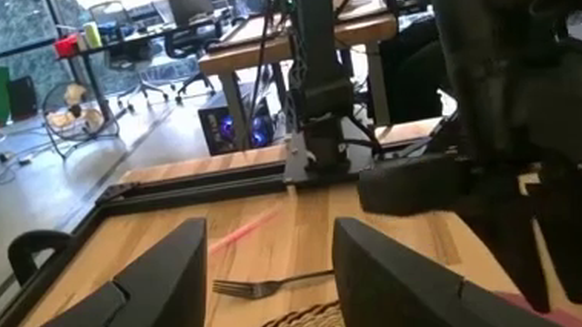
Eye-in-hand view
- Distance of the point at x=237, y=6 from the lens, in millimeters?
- about 3862 millimeters
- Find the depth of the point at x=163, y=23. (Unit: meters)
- about 3.905 meters
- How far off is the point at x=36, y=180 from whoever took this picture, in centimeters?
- about 348.6 centimeters
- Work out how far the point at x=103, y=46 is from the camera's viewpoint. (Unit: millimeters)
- about 3851 millimeters
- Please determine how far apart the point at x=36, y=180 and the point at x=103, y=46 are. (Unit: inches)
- about 47.0 inches
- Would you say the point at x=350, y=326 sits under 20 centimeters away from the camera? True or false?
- true
